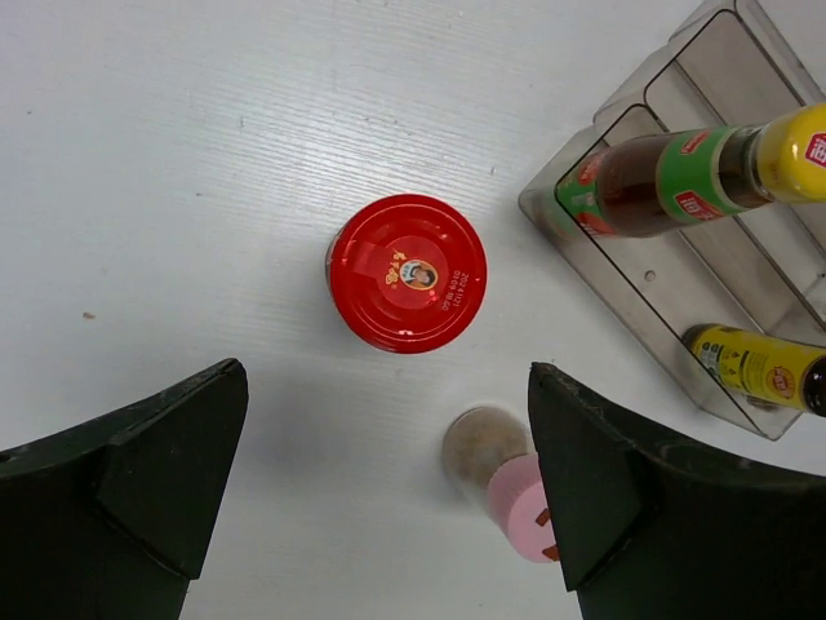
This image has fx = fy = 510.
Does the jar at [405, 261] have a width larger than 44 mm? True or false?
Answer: true
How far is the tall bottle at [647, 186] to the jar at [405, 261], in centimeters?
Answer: 12.1 cm
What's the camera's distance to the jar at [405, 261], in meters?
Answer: 0.205 m
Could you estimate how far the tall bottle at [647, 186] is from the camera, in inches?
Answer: 9.2 in
